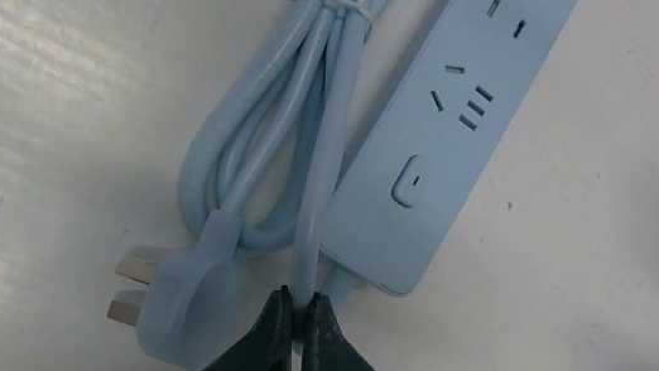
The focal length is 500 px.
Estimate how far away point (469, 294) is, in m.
0.236
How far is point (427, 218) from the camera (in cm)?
17.6
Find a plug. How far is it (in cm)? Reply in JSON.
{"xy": [184, 312], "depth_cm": 14.1}
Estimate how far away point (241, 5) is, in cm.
16.8
